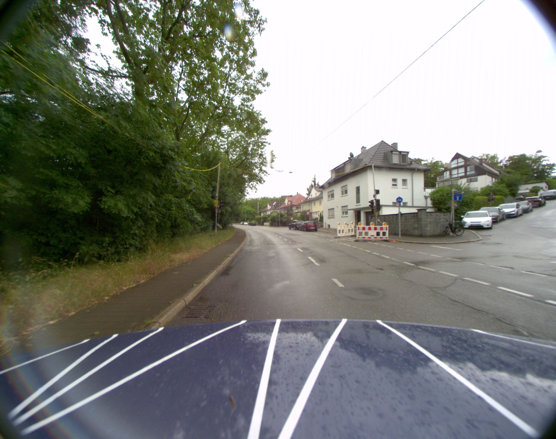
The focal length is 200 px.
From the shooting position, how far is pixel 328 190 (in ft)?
108

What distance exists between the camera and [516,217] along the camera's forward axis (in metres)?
21.7

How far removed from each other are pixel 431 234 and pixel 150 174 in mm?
16108

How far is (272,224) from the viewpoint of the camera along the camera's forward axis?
60417mm

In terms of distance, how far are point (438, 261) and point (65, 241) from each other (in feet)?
39.4

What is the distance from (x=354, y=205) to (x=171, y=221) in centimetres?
2225

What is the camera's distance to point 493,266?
21.5 feet

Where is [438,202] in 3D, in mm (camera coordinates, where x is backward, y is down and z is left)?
(-19765, -1921, -16145)

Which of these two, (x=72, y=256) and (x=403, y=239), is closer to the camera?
(x=72, y=256)

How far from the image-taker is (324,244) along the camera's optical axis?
13280 millimetres

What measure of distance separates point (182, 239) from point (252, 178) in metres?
15.6

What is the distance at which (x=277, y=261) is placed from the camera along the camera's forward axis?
27.2 feet

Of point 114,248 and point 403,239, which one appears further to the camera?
point 403,239

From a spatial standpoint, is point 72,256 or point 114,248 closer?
point 72,256

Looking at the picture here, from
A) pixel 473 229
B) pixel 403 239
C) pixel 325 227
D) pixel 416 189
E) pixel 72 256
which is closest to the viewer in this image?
pixel 72 256

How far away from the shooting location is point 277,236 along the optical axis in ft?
66.8

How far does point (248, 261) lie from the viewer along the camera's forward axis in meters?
8.41

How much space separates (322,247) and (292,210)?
159 feet

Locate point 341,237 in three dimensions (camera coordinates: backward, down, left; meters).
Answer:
(-17.80, 1.45, -5.70)

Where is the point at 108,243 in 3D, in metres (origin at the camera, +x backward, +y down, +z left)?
(-5.78, 0.63, 5.06)

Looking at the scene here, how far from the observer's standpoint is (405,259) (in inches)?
321

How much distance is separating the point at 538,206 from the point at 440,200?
25.6 m

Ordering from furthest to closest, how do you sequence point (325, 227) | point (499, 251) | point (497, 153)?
point (497, 153)
point (325, 227)
point (499, 251)
